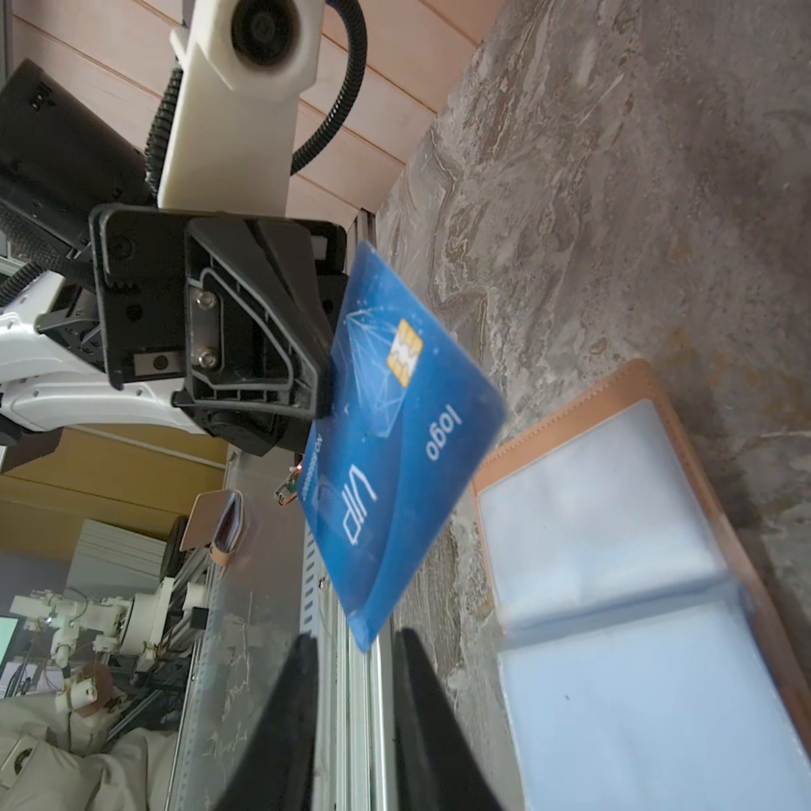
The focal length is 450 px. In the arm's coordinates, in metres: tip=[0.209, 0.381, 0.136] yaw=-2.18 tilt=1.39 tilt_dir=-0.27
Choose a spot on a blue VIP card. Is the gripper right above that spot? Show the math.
Blue VIP card: at (405, 434)
Spot straight below the gripper: (662, 700)
Error right in the picture: about 0.032 m (measured parallel to the ground, though from here the point appears left of the landing spot)
Error up in the picture: about 0.032 m
Picture right, in the arm's axes = (cos(yaw), sin(yaw)) = (cos(-2.18), sin(-2.18)) = (-0.572, -0.820)
Picture up, in the arm's axes = (-sin(yaw), cos(yaw)) = (0.820, -0.572)
Move = error right * picture right + error up * picture up = 0.032 * (-0.572, -0.820) + 0.032 * (0.820, -0.572) = (0.008, -0.045) m
Target = tip + move = (0.209, 0.381) + (0.008, -0.045) = (0.217, 0.336) m
Distance to move = sqrt(0.008^2 + (-0.045)^2) = 0.046 m
Lined up (within 0.02 m)? 0.046 >= 0.02, so no
